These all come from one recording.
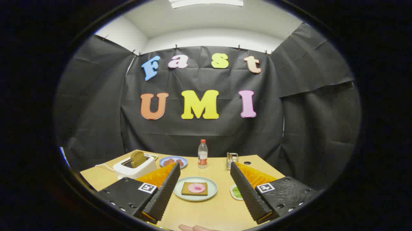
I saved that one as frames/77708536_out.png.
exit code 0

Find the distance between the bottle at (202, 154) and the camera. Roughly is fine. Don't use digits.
Fifty-nine centimetres
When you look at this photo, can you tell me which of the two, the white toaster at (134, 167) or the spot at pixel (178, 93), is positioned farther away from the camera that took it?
The spot at pixel (178, 93)
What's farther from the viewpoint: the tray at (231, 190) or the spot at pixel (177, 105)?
The spot at pixel (177, 105)
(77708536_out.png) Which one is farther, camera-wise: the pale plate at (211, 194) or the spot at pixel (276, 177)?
The spot at pixel (276, 177)
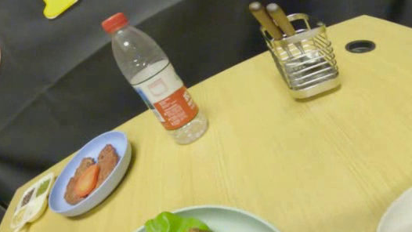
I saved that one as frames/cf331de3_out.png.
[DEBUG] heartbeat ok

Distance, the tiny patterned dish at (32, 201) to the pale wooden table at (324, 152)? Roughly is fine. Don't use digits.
Fifty-eight centimetres
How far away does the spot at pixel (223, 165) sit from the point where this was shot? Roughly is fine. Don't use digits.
Twenty-nine centimetres
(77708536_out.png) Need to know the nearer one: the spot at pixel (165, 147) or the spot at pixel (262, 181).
The spot at pixel (262, 181)
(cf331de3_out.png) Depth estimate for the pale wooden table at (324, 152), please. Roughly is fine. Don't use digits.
Twenty-three centimetres
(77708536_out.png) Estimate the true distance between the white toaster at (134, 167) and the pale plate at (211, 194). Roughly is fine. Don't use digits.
Thirty-three centimetres
